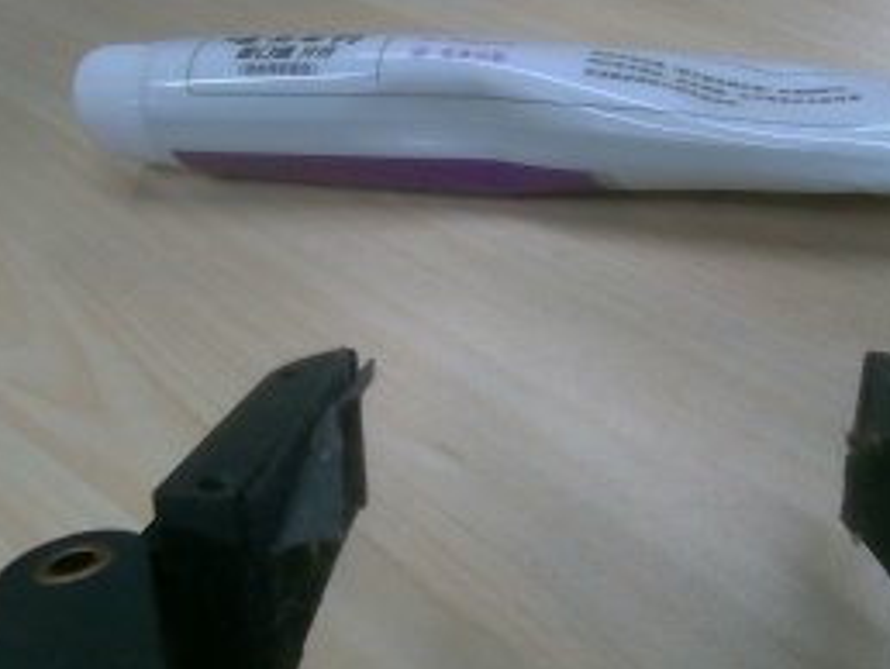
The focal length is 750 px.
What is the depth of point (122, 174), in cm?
19.6
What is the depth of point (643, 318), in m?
0.150
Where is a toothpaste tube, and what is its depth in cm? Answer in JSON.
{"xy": [550, 112], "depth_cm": 14.9}
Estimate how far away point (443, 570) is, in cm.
13.0
